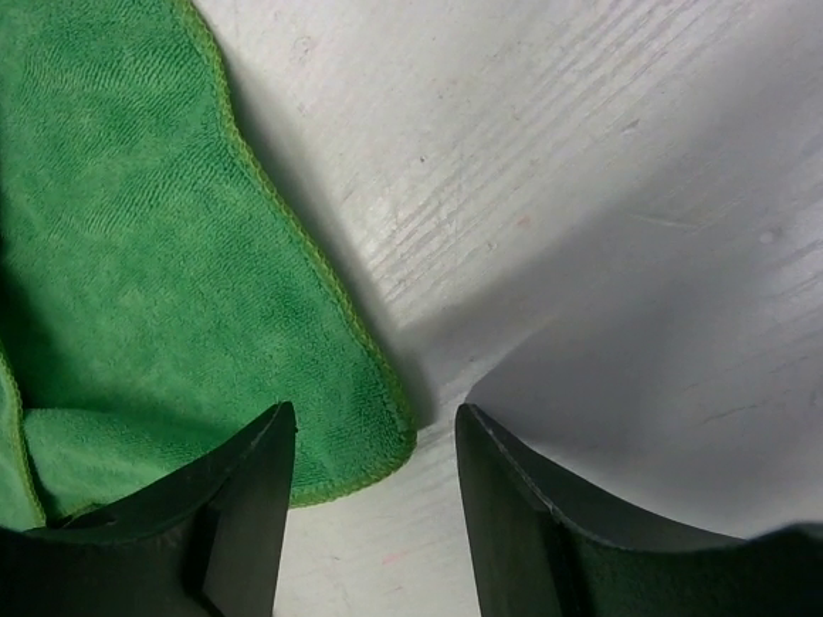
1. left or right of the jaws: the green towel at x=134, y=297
I'm going with left.
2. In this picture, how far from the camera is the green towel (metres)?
0.200 meters or so.
